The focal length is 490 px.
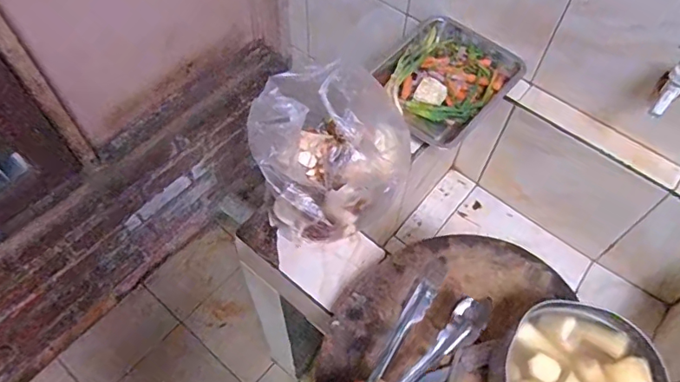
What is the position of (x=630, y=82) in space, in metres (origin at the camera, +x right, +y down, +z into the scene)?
(0.476, -0.177, 0.807)

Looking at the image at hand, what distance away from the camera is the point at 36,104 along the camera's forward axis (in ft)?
3.20

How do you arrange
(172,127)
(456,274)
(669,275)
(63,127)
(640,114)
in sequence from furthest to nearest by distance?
(172,127) > (63,127) > (669,275) > (640,114) > (456,274)

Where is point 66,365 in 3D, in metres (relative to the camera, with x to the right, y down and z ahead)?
(-0.761, 0.486, 1.366)

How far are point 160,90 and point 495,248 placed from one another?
36.72 inches

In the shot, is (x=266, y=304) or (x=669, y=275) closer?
(x=669, y=275)

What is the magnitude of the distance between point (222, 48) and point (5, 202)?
2.044 ft

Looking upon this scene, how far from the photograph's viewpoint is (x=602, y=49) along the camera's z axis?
80.3cm

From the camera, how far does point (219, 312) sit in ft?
4.89

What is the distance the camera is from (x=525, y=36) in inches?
34.49

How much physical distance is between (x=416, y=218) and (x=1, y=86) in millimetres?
860

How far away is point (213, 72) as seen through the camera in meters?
1.30

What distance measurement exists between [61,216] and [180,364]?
55.4 centimetres

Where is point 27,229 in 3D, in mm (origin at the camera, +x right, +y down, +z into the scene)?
(-696, 86, 1095)

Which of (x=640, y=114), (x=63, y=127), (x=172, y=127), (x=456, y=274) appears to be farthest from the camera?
(x=172, y=127)

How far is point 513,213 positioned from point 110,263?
106.4 centimetres

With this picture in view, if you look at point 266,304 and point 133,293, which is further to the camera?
point 133,293

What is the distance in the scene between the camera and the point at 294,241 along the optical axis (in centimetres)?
76.2

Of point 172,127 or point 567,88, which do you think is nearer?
point 567,88

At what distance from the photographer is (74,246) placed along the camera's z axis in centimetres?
121.3

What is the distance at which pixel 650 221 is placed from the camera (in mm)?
903

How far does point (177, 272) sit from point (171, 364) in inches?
10.71

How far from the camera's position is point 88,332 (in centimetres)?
141.0
